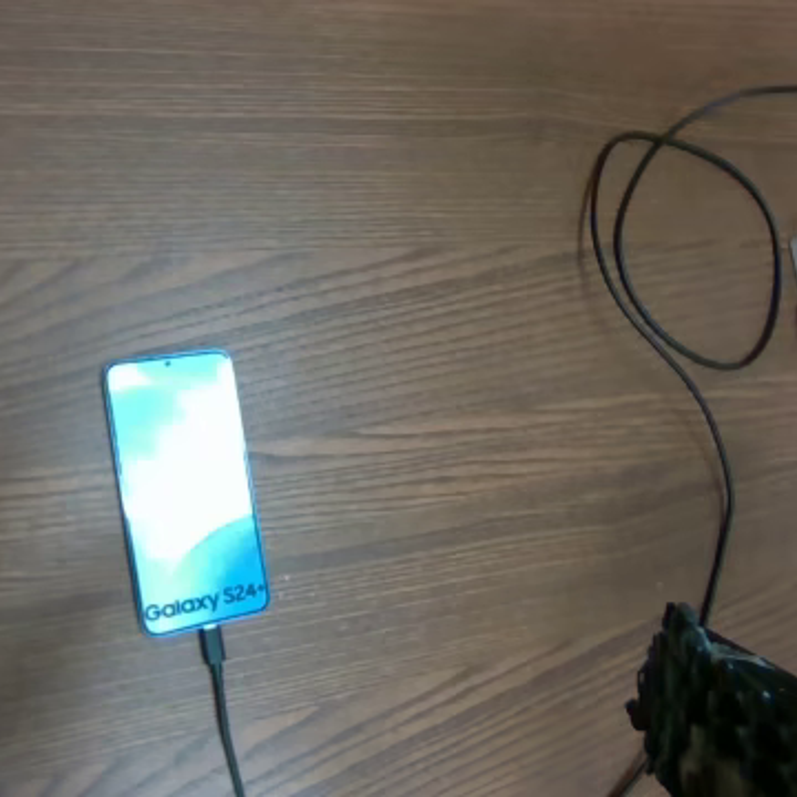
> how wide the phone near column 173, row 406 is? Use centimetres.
Roughly 7.6cm
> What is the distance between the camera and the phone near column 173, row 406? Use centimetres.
Roughly 42.3cm
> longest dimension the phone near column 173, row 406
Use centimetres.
Roughly 15.8cm
